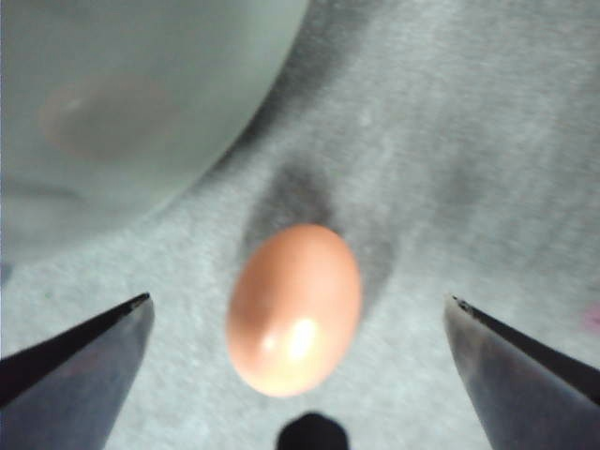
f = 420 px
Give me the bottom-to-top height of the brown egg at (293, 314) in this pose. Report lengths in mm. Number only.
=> 37
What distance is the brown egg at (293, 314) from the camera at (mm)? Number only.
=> 128
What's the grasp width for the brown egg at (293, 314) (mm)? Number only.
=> 41
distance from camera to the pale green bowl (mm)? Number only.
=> 138
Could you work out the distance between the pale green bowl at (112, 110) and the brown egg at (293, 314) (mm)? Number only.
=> 88
